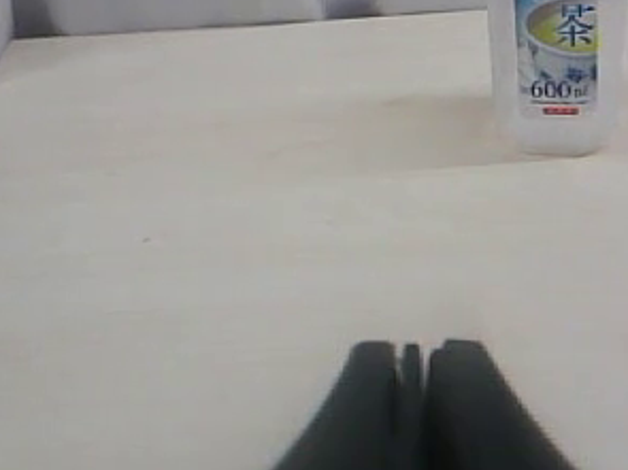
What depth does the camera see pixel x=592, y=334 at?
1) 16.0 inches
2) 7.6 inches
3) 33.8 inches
1) 16.0 inches

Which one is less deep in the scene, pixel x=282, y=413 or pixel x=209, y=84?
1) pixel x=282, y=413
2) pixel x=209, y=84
1) pixel x=282, y=413

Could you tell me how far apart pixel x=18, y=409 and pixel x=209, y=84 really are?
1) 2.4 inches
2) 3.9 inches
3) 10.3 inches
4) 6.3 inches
3) 10.3 inches

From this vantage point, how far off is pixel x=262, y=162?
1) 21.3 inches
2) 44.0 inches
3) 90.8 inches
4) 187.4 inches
1) 21.3 inches

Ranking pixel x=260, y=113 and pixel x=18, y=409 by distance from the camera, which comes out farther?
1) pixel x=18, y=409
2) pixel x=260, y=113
2) pixel x=260, y=113

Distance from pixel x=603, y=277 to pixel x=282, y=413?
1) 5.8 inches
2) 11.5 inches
1) 5.8 inches

